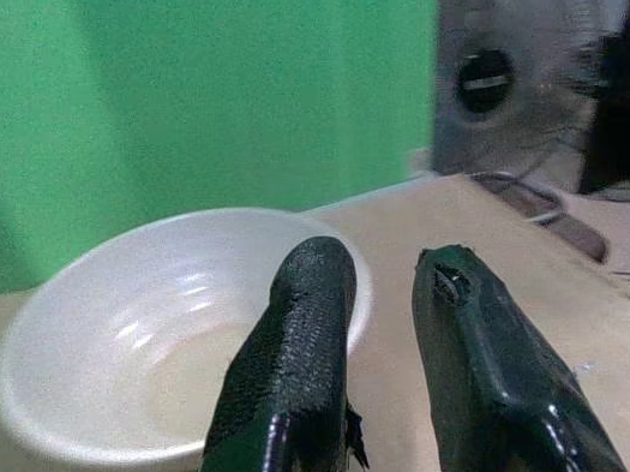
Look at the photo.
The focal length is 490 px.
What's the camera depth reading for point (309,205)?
Around 0.440 m

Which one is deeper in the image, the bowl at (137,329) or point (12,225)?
Point (12,225)

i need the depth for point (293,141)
Around 0.405 m

